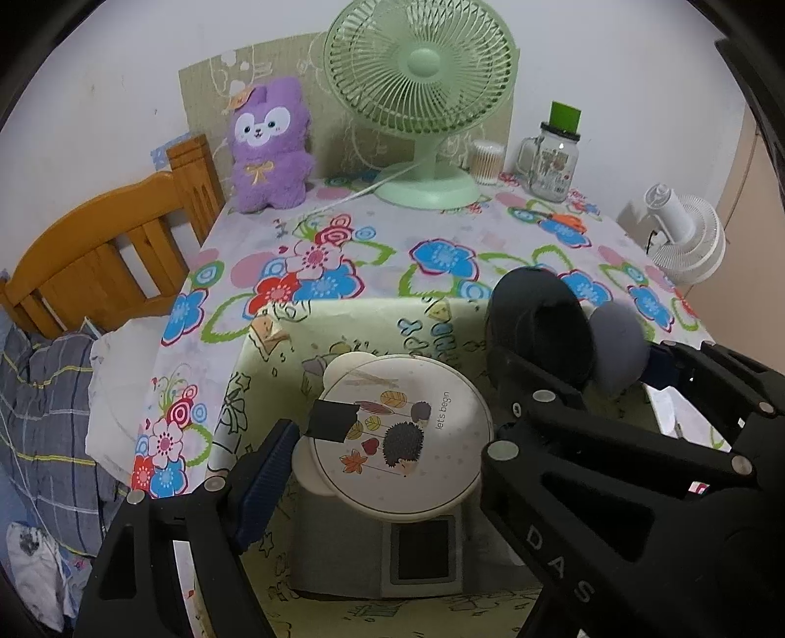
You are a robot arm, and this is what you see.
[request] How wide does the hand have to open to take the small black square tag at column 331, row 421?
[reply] Approx. 1.9 centimeters.
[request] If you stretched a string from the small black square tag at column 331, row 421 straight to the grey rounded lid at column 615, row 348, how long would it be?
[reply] Approx. 12.2 centimeters.
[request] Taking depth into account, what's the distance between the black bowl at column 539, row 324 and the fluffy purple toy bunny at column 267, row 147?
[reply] Approx. 42.4 centimeters.
